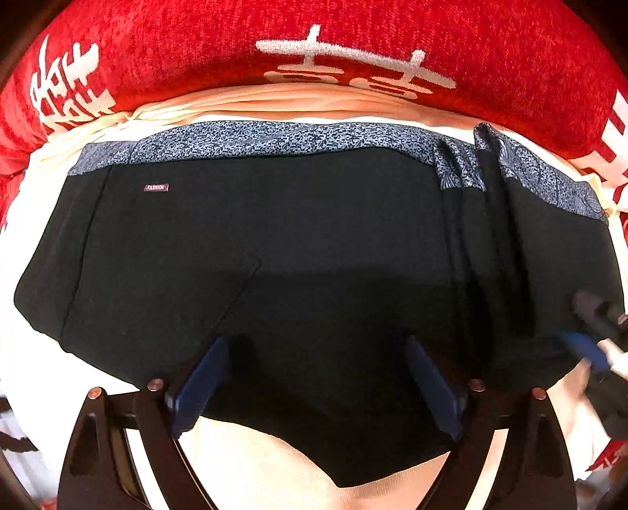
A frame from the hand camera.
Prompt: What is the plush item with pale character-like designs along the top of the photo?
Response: A red patterned fabric cover

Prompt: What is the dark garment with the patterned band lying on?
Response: The dark garment is lying on a cream cloth.

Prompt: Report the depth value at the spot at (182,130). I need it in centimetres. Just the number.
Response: 13.3

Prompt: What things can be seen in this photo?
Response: Black garment, cream cloth, red patterned fabric, gripper jaws

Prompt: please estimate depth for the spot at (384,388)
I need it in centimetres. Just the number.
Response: 10.9

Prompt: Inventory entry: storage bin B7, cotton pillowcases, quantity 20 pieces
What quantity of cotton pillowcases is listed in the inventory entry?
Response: 20 pieces

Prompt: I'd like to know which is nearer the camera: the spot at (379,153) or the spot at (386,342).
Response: spot at (386,342)

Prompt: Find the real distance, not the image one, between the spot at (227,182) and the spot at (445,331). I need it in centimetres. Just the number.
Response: 15.2

